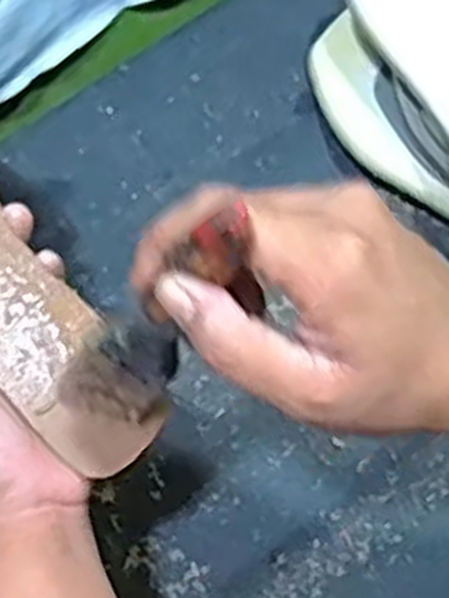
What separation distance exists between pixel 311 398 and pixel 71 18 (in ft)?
2.336

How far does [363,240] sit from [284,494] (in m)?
0.306

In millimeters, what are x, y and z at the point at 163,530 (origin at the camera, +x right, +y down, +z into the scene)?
(-37, 140, 587)

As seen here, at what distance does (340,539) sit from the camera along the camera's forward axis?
23.46 inches

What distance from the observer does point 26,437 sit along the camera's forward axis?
16.50 inches

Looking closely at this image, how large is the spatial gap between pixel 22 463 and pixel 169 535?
0.643 ft

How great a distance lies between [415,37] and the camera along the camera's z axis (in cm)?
64.1

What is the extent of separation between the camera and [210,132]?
685mm

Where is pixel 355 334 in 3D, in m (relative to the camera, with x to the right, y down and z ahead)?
(0.043, 0.012, 0.327)

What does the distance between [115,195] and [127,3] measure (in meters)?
0.400

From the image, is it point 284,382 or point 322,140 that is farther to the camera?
point 322,140

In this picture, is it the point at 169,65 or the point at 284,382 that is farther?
the point at 169,65

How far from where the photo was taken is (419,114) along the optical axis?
65.9cm

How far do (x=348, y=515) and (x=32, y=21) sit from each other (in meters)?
0.568

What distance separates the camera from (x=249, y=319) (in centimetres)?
33.5

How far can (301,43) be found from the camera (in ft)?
2.310

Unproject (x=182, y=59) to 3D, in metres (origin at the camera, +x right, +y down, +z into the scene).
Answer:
(-0.029, -0.159, 0.700)

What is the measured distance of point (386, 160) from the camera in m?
0.684

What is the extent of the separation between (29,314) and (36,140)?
0.829 ft

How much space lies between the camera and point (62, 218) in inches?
25.49
